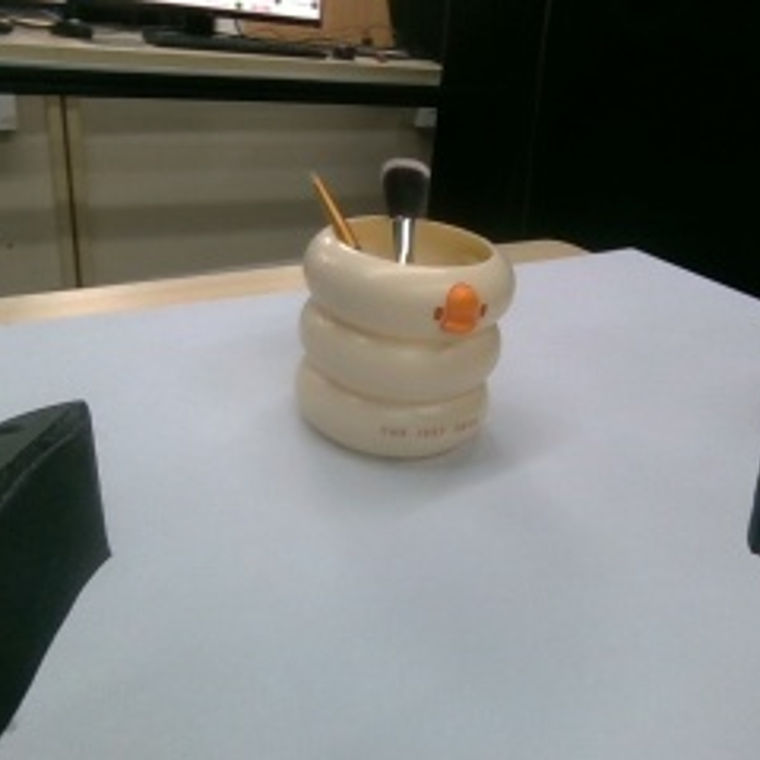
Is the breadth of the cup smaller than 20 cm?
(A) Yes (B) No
A
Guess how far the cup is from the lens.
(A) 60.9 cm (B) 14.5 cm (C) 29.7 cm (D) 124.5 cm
C
